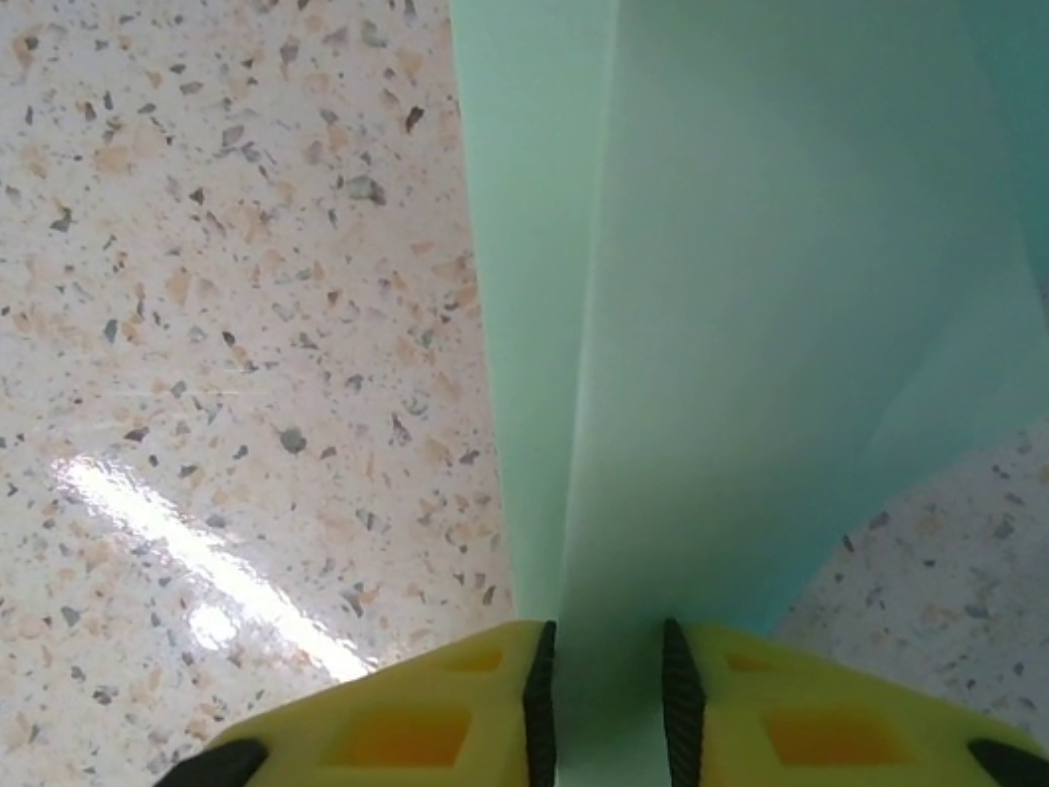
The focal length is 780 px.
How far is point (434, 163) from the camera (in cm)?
10.9
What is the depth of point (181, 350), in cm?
11.0
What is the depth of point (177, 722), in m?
0.111
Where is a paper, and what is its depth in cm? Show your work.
Location: (746, 163)
Endpoints: (491, 368), (1039, 314)
Size in pixels = sqrt((1039 - 491)^2 + (368 - 314)^2) = 551 px
Actual size ≈ 7.5 cm
Depth = focal length * actual size / size in pixels = 780 * 7.5 / 551 = 10.6 cm
